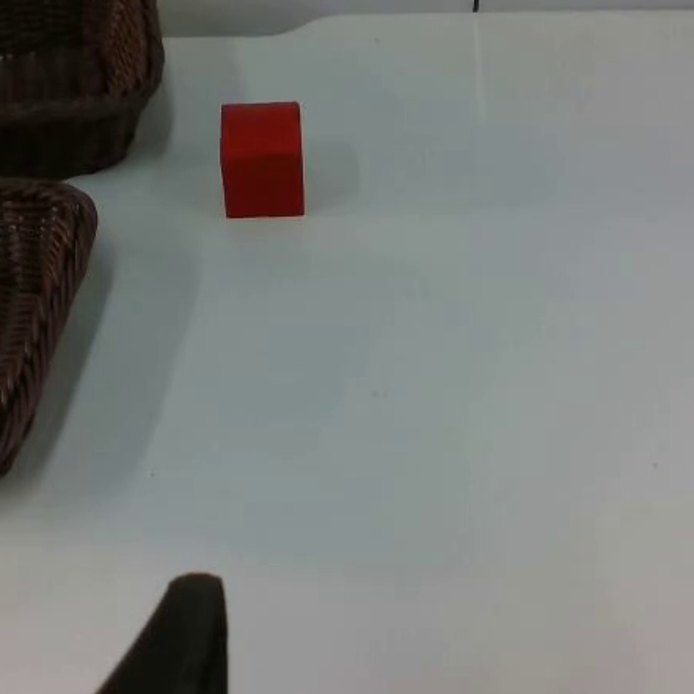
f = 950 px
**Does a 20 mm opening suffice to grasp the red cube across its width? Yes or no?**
no

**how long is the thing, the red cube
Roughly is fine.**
66 mm

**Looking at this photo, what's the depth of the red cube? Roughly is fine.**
560 mm

